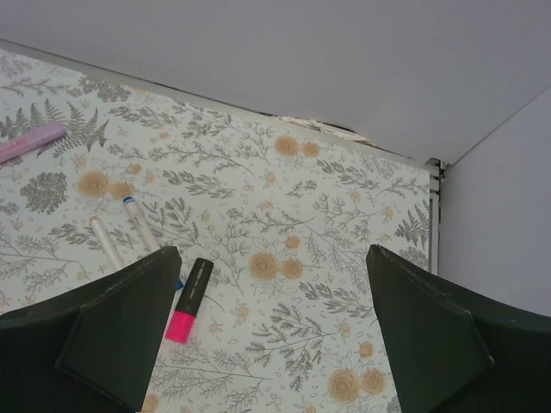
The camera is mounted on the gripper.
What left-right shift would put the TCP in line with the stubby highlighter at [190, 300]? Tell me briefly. Just about 103 millimeters to the left.
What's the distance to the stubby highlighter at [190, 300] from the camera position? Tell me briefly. The depth is 414 millimeters.
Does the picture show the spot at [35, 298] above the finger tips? No.
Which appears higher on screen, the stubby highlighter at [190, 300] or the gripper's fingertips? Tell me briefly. In the camera image, the gripper's fingertips appear higher than the stubby highlighter at [190, 300].
